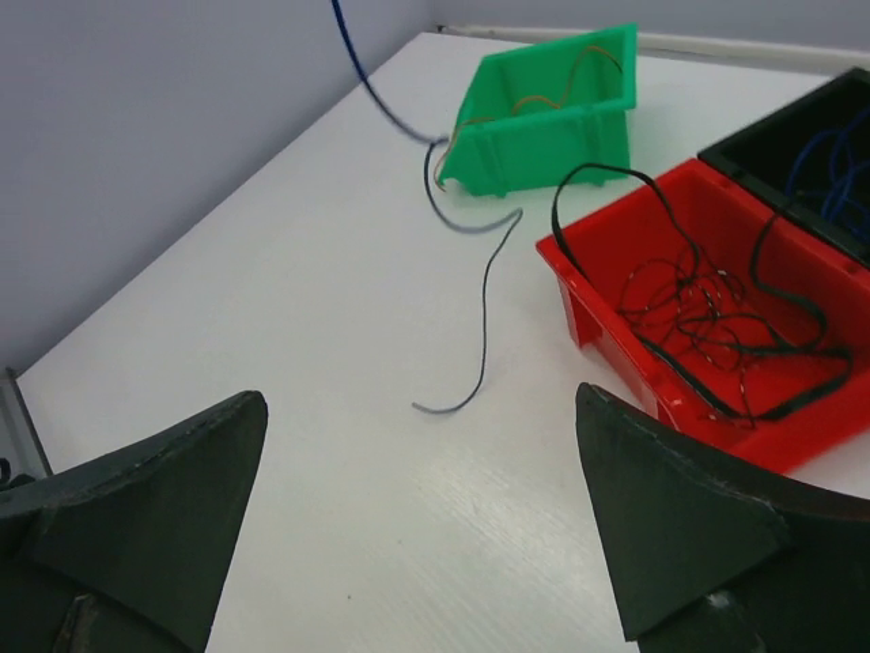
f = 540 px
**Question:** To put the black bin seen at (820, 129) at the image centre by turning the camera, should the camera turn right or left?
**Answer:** Right.

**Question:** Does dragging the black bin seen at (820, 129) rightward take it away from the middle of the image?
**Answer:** Yes.

